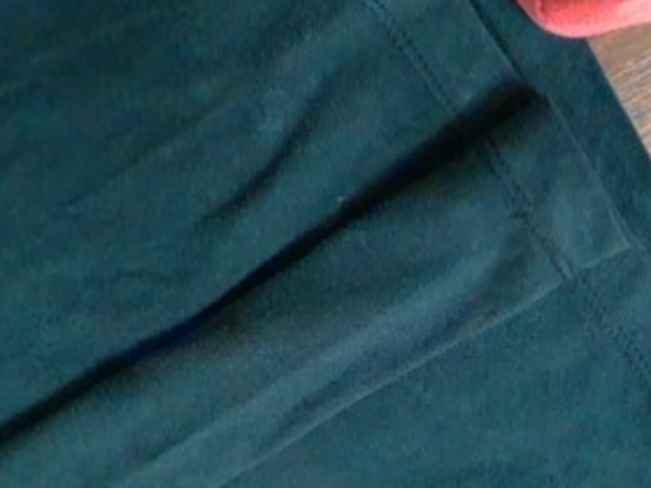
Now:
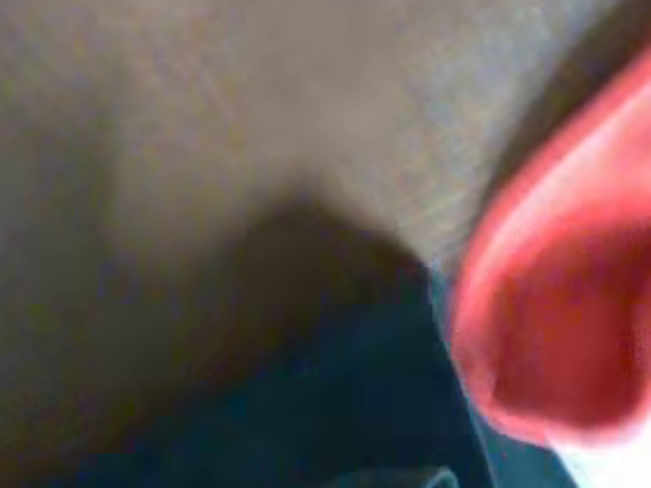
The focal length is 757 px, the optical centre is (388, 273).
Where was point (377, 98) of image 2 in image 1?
out of view
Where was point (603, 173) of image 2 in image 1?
out of view
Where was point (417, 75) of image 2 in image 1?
out of view
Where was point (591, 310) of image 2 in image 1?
out of view
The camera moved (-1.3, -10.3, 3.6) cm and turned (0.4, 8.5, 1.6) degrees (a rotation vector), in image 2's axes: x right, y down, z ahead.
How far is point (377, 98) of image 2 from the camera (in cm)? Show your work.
In image 1: out of view, so can't triangulate
Depth ≈ 17.3 cm
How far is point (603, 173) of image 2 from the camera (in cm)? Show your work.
In image 1: out of view, so can't triangulate
Depth ≈ 17.1 cm
